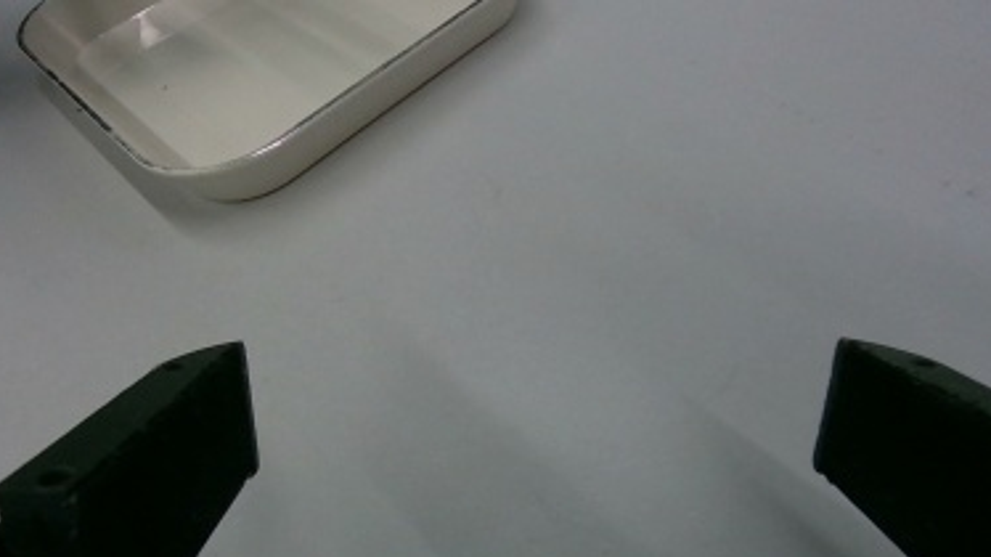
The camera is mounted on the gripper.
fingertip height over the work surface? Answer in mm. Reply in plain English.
The drop is 17 mm.
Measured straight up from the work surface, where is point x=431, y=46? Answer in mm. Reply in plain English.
It's 16 mm up.
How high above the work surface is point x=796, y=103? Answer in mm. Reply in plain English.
Its height is 0 mm.
